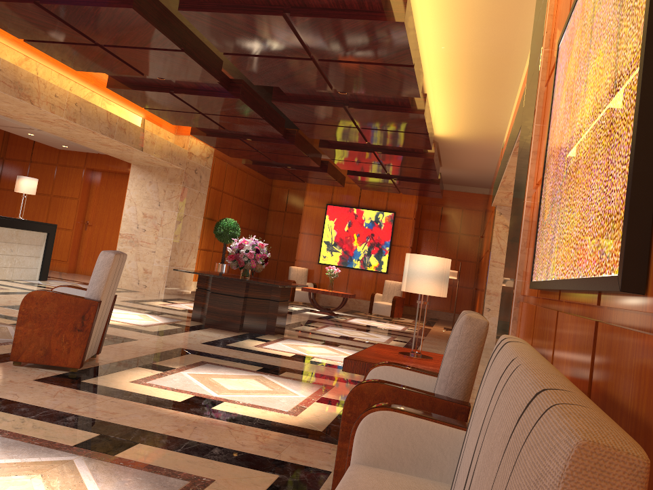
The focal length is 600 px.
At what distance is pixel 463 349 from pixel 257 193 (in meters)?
16.2

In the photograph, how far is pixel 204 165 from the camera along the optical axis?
1400 centimetres

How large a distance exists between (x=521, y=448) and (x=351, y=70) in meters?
6.13

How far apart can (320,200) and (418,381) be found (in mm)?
14067

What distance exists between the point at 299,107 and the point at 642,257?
744 centimetres

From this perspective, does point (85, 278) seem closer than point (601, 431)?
No

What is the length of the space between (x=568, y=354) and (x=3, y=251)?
11.0m

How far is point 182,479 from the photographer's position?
2900 millimetres

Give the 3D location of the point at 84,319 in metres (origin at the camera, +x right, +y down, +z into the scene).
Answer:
(-1.87, 0.57, 4.70)

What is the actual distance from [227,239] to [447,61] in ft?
27.3

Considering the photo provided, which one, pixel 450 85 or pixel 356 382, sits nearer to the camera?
pixel 356 382

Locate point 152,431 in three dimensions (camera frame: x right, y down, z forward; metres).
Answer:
(-1.01, 1.08, 3.56)

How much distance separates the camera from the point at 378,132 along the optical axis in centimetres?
934

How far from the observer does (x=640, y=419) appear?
1.39 meters

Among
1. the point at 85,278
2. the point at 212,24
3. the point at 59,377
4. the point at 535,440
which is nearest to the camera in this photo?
the point at 535,440

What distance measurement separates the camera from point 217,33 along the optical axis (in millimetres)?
6057

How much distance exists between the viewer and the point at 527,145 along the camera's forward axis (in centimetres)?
482

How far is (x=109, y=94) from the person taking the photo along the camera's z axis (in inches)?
419

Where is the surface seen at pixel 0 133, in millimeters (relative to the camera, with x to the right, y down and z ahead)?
(-8442, -2879, 15509)

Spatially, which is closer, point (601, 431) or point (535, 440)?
point (601, 431)

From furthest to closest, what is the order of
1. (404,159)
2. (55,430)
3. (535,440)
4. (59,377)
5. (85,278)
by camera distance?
(85,278) > (404,159) > (59,377) > (55,430) > (535,440)

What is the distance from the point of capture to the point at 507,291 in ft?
16.5

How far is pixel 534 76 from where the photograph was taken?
16.3 ft
